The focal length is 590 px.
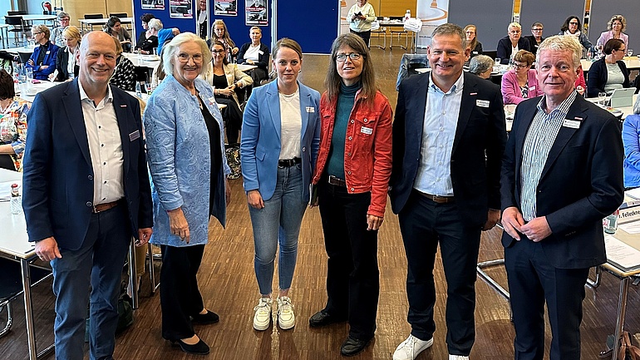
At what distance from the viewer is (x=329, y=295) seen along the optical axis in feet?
11.7

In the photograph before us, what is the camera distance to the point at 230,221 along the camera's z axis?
5.26 m

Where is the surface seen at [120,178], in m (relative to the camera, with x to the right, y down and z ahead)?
(-0.89, -0.01, 2.63)

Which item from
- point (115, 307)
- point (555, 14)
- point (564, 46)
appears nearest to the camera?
point (564, 46)

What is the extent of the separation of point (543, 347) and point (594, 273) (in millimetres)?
2036

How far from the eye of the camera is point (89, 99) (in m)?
2.51

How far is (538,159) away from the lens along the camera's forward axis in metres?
2.41

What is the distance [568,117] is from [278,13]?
13.2 meters

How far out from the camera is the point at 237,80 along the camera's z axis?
7.50m

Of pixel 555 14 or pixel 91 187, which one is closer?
pixel 91 187

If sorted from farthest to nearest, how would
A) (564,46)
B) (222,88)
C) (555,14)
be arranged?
1. (555,14)
2. (222,88)
3. (564,46)

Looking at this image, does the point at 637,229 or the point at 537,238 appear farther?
the point at 637,229

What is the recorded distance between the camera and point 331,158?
9.85ft

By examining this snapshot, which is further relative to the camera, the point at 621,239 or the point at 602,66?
the point at 602,66

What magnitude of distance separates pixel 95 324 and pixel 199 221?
689mm

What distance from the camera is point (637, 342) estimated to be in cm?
314

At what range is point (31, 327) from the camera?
2.93 m

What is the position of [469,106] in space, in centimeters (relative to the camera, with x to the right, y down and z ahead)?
(68, -33, 269)

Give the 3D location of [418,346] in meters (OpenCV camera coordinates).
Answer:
(0.54, 0.91, 3.24)

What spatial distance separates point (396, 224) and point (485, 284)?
1303 millimetres

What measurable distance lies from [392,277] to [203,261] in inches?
55.5

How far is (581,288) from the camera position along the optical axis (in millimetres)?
2451

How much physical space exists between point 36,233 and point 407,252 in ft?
5.69
